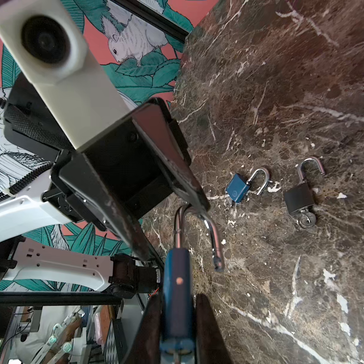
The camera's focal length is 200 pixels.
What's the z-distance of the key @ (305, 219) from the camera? 244mm
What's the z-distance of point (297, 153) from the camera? 280mm
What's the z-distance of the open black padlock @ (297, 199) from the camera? 251mm
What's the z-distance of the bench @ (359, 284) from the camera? 194mm
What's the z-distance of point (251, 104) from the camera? 380mm
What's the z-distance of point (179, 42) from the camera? 825mm
